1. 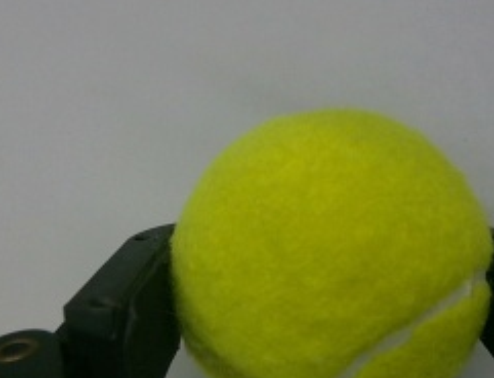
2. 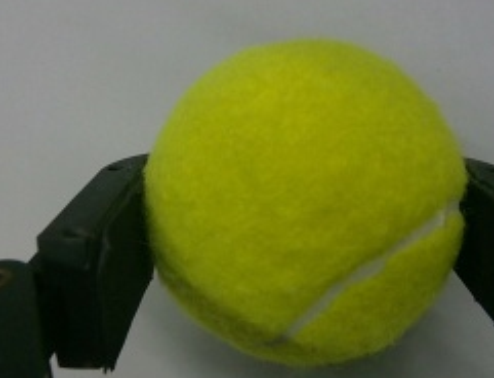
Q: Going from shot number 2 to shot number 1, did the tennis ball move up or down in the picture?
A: down
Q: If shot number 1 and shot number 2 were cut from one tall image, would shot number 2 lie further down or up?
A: down
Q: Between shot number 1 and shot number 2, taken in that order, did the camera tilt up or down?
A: down
